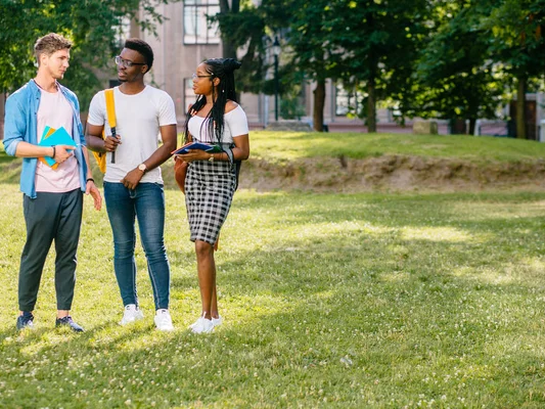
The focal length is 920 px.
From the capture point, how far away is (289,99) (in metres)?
47.9

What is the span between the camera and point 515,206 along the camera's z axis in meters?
18.3

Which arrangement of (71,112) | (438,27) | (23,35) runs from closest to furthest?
(71,112) < (23,35) < (438,27)

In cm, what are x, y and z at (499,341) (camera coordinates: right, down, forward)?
(174, 105, 711)

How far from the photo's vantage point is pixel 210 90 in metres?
7.11

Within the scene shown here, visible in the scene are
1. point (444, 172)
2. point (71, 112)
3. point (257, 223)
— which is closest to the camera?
point (71, 112)

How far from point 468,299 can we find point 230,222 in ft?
21.8

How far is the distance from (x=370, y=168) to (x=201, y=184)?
15.0 meters

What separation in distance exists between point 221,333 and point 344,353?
39.7 inches

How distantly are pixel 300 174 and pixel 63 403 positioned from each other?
54.2 feet

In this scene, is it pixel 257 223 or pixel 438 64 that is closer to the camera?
pixel 257 223

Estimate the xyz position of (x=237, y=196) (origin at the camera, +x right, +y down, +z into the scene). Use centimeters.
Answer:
(-73, -16, 1939)

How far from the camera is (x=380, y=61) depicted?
114 ft

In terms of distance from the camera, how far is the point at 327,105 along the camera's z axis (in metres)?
54.1

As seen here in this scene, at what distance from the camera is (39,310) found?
8088 millimetres

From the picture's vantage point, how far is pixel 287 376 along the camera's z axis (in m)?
6.02

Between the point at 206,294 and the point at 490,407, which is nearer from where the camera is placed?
the point at 490,407

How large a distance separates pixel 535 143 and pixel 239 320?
61.3ft

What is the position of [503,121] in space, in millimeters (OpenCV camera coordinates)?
(12372, -4462, 49534)

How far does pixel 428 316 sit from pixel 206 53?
4785 cm

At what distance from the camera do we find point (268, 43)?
139ft

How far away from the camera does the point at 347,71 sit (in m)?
34.6

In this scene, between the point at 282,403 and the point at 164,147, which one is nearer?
the point at 282,403
